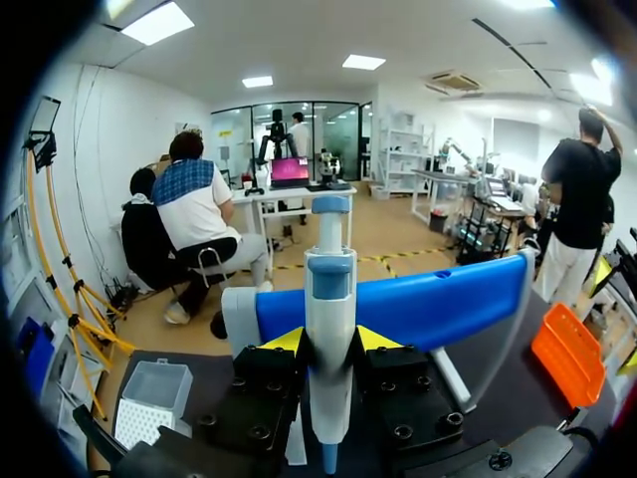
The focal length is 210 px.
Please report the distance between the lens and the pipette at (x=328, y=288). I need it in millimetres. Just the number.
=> 86
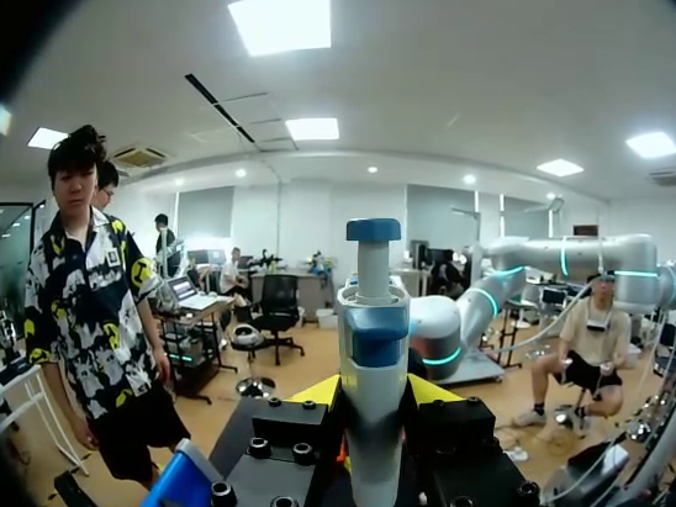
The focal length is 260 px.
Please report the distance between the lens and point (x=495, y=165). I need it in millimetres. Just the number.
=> 3624
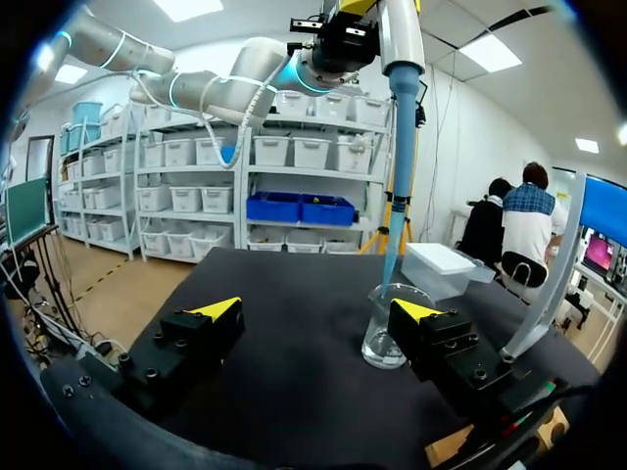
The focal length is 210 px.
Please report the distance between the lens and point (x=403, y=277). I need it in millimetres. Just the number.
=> 394
